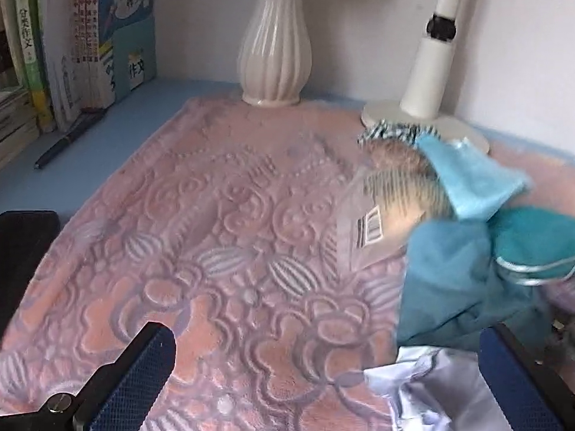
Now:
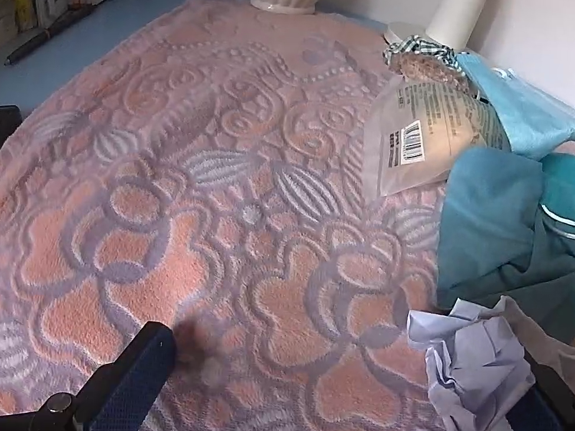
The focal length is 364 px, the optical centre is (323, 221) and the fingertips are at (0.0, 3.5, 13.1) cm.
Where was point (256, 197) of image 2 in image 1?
[254, 282]
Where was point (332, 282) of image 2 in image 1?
[313, 341]
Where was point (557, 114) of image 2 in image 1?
[500, 178]
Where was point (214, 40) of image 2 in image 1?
[212, 146]
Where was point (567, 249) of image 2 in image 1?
[518, 292]
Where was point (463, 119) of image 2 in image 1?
[413, 201]
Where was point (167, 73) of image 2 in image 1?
[177, 182]
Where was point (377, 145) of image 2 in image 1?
[348, 230]
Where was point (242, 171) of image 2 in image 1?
[242, 263]
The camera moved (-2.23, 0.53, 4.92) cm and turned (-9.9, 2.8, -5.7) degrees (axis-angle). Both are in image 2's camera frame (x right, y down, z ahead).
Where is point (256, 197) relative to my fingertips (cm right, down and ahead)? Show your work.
Match in image 1: (254, 282)
Lens distortion: too large to triangulate
Depth by eye: about 15.3 cm
Right of the camera = (x - centre x) * depth / focal length = (256 - 323) * 15.3 / 364 = -2.8 cm
Down from the camera = (y - centre y) * depth / focal length = (197 - 221) * 15.3 / 364 = -1.0 cm
Offset = (right, down, depth) - fingertips = (-2.8, -1.0, 15.3) - (0.0, 3.5, 13.1) = (-2.8, -4.5, 2.2) cm
Between the fingers? no
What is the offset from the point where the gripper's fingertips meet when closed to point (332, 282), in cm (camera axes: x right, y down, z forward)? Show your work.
Match in image 1: (313, 341)
Lens distortion: small
With the camera's turn undone = (313, 341) rotated by (9.9, -2.8, 5.7) degrees = (288, 272)
Shift in x = 288 - 332 = -44 px
Pixels from centre = 288 - 323 = -35 px
Depth = (focal length * move right - pixels from centre * move ahead) / shift = (364 * (-2.23) - (-35) * 4.92) / (-44) = (-811.72 - (-172.2)) / (-44) = -639.52 / (-44) = 14.5 cm
Right of the camera = (x - centre x) * depth / focal length = (332 - 323) * 14.5 / 364 = 0.4 cm
Down from the camera = (y - centre y) * depth / focal length = (282 - 221) * 14.5 / 364 = 2.4 cm
Offset = (right, down, depth) - fingertips = (0.4, 2.4, 14.5) - (0.0, 3.5, 13.1) = (0.4, -1.1, 1.4) cm
Between the fingers? no
